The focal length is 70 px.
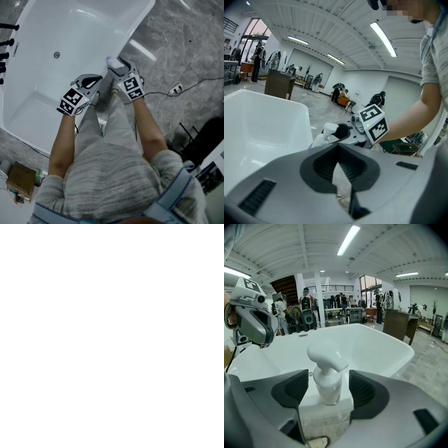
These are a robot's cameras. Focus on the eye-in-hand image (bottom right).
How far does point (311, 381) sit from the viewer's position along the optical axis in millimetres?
637

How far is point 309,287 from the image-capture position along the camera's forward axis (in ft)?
19.842

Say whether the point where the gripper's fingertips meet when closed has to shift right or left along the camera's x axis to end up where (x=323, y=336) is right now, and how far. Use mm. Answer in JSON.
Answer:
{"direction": "left", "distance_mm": 128}

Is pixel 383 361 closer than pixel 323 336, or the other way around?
pixel 383 361

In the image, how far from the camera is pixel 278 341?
0.603 m

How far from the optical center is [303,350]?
0.718 meters

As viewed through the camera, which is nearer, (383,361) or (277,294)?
(383,361)

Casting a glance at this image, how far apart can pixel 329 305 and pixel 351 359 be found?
110.57 inches

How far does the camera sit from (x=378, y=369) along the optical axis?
0.524 meters

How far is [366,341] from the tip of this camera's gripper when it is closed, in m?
0.713

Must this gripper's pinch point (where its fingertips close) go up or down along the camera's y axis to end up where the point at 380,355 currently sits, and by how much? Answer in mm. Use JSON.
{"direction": "down", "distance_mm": 114}

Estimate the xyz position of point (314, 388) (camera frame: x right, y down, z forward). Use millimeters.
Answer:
(-216, 555, 562)

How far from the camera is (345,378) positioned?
69.5 cm

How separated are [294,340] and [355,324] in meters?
0.771

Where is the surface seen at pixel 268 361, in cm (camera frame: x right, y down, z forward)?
(-84.2, 32.3, 54.8)

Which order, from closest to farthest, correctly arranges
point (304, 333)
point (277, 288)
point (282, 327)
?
point (304, 333) → point (282, 327) → point (277, 288)

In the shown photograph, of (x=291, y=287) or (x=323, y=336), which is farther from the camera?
(x=291, y=287)

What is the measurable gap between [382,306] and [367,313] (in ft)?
8.541

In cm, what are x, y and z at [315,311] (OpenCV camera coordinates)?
(-79.8, -97.7, 242.4)

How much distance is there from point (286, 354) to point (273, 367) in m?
0.300

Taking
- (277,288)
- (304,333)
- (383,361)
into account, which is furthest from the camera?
(277,288)

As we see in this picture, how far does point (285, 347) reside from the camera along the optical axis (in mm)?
650

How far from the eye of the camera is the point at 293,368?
0.727m

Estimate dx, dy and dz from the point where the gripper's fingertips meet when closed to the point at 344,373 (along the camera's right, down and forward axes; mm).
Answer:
(133, 407, 646)

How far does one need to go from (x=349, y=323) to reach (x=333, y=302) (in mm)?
1223

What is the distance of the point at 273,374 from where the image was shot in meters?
0.552

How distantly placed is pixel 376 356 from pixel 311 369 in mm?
778
